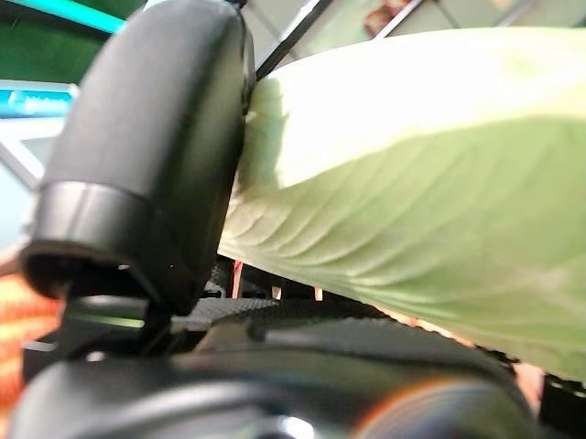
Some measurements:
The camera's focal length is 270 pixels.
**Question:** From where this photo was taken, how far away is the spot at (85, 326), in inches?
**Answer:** 2 in

